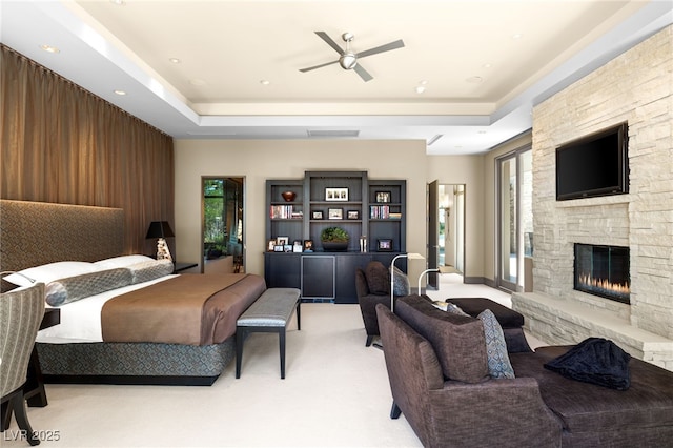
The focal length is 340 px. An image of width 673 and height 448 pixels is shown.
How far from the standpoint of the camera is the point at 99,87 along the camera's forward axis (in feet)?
12.9

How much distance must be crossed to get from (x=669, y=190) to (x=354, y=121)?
3810 millimetres

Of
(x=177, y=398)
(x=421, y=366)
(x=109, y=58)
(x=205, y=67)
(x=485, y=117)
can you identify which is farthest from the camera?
(x=485, y=117)

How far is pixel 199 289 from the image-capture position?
10.9 feet

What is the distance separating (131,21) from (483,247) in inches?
283

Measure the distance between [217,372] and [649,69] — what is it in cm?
442

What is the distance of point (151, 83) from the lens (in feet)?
13.5

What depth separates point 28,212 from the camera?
3150 mm

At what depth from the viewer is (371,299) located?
3818mm

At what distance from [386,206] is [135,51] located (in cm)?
428

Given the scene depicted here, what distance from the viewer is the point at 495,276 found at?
23.3 ft

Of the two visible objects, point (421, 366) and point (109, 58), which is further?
point (109, 58)

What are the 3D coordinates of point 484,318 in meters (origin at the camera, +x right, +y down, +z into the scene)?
(0.85, 0.54, 1.99)

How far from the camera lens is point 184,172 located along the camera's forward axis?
6336 millimetres

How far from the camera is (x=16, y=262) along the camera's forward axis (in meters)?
3.02

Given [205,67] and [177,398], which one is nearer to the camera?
[177,398]

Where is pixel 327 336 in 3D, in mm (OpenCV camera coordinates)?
(-106, 1334, 4105)

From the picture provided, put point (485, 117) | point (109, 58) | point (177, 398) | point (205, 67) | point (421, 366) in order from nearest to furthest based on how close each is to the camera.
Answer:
point (421, 366) → point (177, 398) → point (109, 58) → point (205, 67) → point (485, 117)

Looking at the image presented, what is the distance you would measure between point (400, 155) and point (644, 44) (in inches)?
146

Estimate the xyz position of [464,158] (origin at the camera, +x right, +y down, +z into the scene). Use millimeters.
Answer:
(2831, -1456, 7637)

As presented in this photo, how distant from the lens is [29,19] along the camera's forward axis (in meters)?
2.61

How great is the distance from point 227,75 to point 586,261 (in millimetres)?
4828

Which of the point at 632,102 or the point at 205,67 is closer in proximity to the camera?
the point at 632,102
